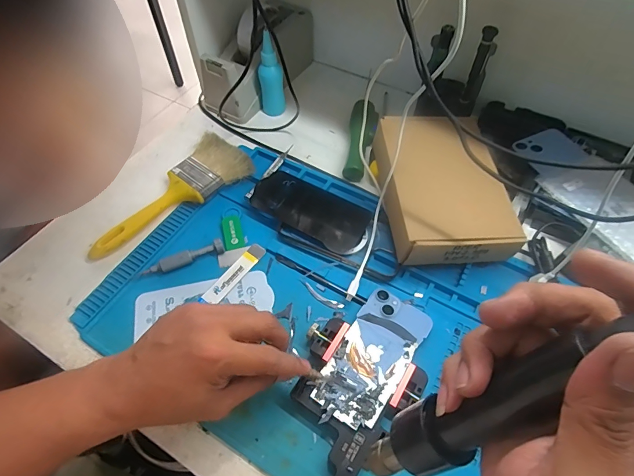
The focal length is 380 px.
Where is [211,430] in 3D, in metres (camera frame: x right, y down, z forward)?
(-0.098, 0.177, 0.347)

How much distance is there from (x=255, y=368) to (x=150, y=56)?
1.901m

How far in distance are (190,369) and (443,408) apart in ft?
0.554

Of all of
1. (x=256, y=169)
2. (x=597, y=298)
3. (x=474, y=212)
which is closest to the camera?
(x=597, y=298)

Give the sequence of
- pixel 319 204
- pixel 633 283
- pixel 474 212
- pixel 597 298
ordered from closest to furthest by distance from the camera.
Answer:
pixel 633 283
pixel 597 298
pixel 474 212
pixel 319 204

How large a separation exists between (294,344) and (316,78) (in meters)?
0.464

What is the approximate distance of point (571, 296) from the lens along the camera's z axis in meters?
0.179

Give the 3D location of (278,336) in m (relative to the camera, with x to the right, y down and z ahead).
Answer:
(-0.033, 0.083, 0.319)

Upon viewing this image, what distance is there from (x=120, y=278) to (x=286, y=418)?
252 mm

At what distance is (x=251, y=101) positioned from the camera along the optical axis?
57.7 centimetres

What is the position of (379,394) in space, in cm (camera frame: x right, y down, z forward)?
(5.6, 14.1, 34.0)

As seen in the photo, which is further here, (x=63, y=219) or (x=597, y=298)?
(x=63, y=219)

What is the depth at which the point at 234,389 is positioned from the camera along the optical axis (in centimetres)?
30.1

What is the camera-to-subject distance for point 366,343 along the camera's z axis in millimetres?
366

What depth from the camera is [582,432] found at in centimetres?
13.8

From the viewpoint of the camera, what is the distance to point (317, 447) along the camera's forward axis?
0.337 metres

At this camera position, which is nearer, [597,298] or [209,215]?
[597,298]

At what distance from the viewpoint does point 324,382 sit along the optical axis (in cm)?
34.5

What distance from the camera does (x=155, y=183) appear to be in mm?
536

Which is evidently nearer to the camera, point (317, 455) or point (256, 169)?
point (317, 455)

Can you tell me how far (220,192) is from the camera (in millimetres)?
485

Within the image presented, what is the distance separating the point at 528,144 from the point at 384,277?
0.282m

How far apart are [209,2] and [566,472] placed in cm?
60.8
